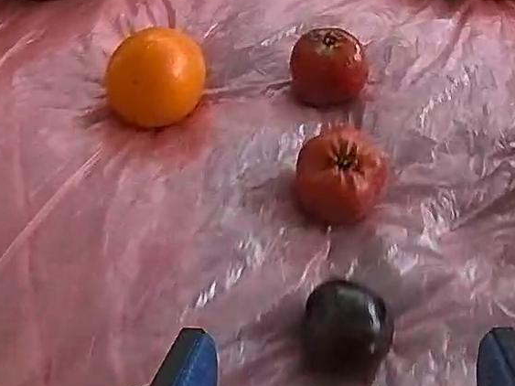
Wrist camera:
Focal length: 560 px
Prompt: Is the claim 'the dark plum is not on the right side of the photo' correct?
Options: yes | no
Response: no

Prompt: If I poke the dark plum on its left side, will it slide toward the centre of the photo?
Options: no | yes
Response: no

